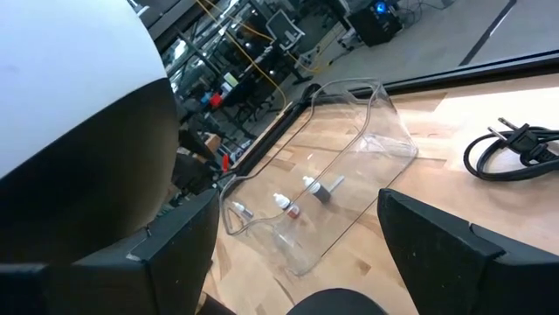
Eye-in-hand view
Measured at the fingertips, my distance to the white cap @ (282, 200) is 340 mm.
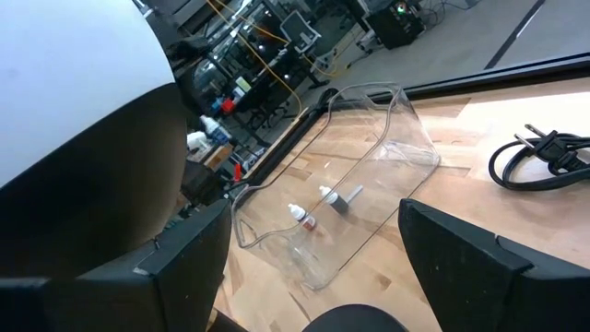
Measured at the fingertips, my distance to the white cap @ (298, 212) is 340 mm.
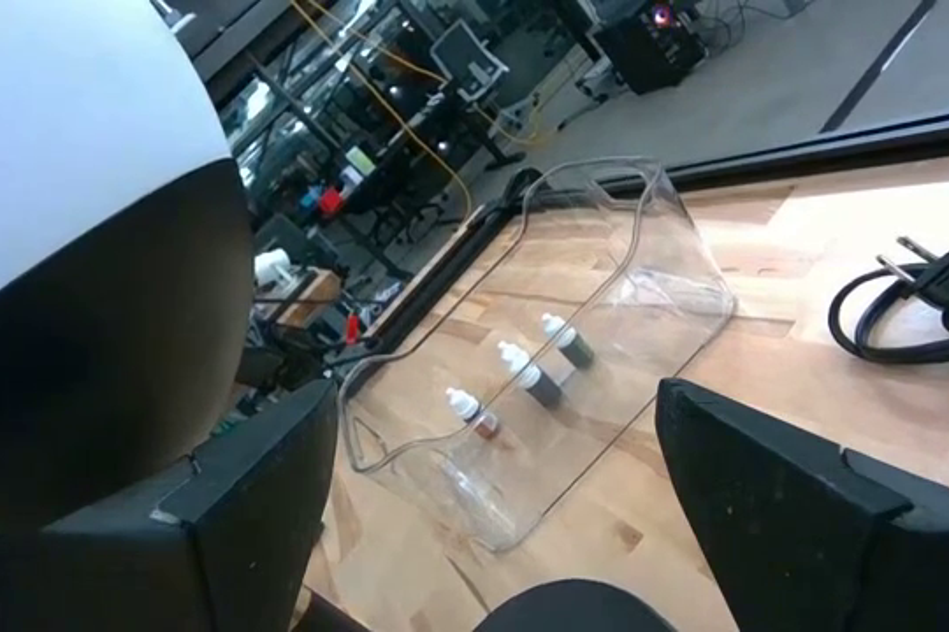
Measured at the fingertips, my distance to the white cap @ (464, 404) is 340 mm.
